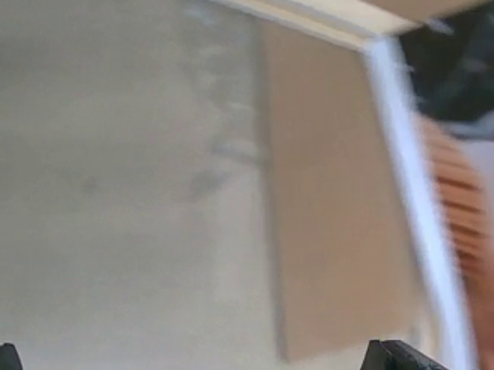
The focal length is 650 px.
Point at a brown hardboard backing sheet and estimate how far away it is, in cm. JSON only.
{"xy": [344, 251], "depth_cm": 39.1}
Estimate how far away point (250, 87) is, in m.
0.350
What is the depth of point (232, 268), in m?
0.345
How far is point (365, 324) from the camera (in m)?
0.402
